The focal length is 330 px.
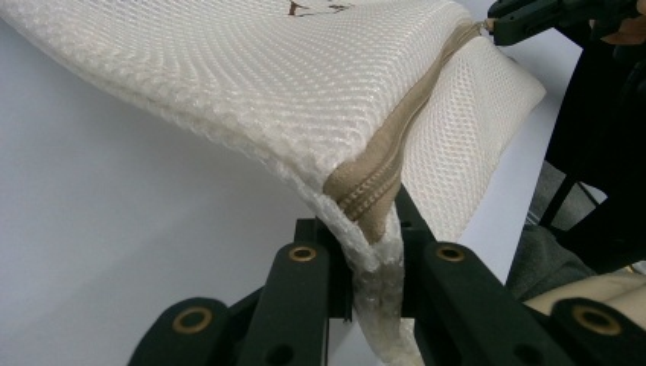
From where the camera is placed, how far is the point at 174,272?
0.349 ft

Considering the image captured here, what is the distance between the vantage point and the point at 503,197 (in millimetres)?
192

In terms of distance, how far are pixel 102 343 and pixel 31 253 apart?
0.034 m

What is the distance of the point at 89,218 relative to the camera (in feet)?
0.348

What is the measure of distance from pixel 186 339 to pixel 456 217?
124mm

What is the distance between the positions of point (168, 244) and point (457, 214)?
11.8cm

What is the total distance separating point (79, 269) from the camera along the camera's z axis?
0.321 ft

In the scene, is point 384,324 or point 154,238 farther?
point 154,238

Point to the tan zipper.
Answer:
[381, 163]

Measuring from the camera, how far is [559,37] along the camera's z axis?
1.309ft

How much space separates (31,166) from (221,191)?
0.201ft

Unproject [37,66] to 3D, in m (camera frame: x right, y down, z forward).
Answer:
(-0.112, -0.046, 0.129)

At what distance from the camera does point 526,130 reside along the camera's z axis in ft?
0.785

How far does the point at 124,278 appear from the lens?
101mm

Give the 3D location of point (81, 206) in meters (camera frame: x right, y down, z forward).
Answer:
(-0.079, 0.008, 0.107)

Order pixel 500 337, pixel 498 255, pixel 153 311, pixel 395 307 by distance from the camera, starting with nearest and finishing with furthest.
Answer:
1. pixel 500 337
2. pixel 395 307
3. pixel 153 311
4. pixel 498 255

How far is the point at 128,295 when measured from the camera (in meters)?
0.099

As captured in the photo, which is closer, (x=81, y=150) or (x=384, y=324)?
(x=384, y=324)
